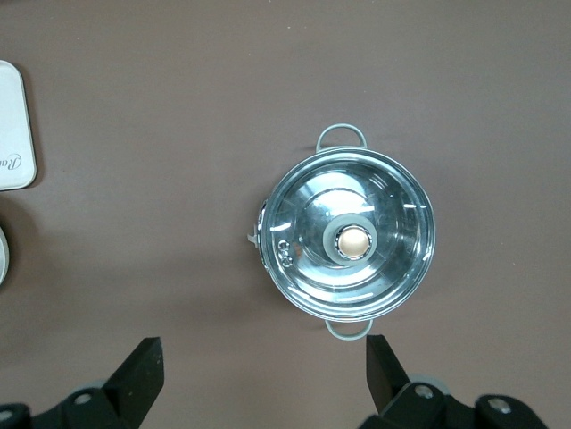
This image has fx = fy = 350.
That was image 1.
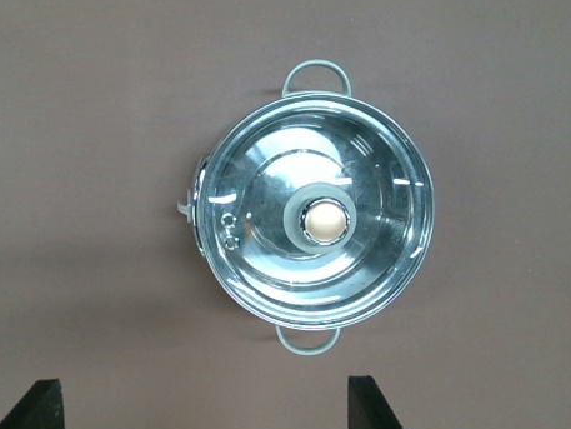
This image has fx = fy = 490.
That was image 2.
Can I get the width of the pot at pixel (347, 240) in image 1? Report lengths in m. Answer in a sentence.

The breadth of the pot at pixel (347, 240) in image 1 is about 0.245 metres.

